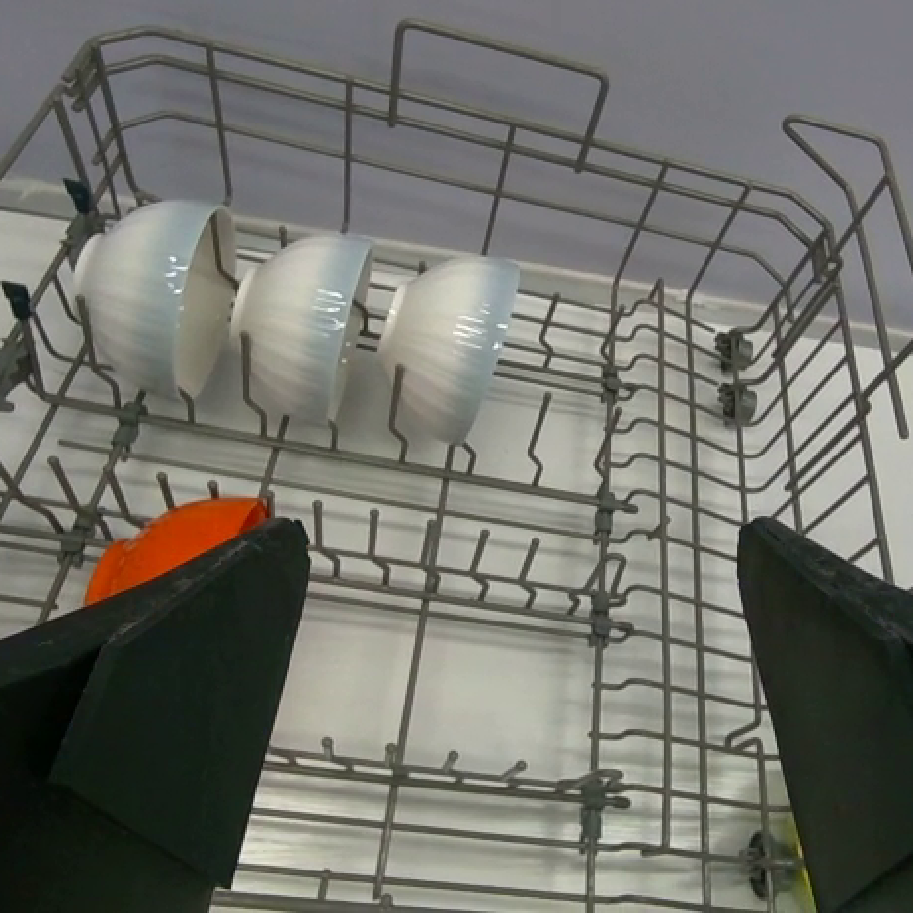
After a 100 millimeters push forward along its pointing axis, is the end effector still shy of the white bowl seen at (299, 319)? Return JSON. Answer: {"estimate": true}
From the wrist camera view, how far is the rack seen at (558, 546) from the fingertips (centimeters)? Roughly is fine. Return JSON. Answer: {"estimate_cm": 36}
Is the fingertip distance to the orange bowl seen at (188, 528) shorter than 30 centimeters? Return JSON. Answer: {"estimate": true}
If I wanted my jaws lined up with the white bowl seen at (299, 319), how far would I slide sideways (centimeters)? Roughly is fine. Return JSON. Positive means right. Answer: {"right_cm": -13}
